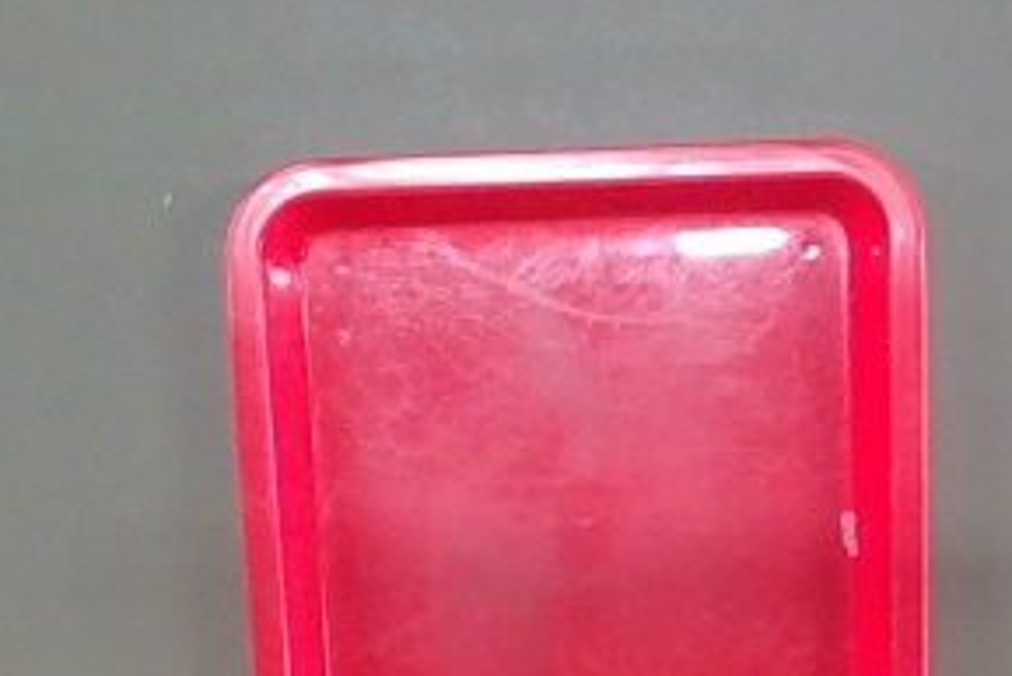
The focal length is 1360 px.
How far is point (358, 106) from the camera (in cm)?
53.5
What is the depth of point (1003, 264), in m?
0.540
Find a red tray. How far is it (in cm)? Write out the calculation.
Position in the image: (579, 411)
Edges: (250, 582), (922, 556)
Size in the image = √((922 − 250)² + (582 − 556)²) = 673 px
Real size ≈ 26.8 cm
Depth = focal length × real size ÷ size in the image = 1360 × 26.8 ÷ 673 = 54.2 cm
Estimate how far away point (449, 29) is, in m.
0.530
